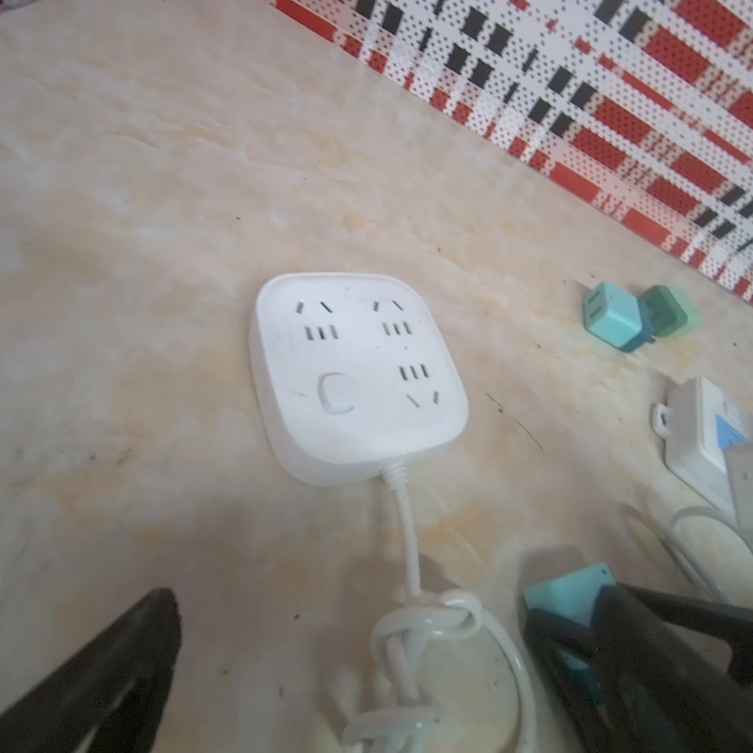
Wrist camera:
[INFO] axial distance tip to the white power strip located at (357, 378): 11.1 cm
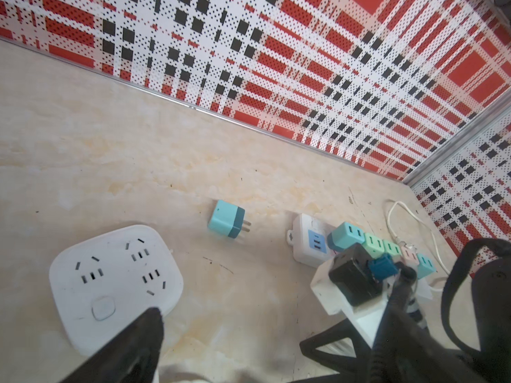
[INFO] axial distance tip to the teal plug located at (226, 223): 21.3 cm
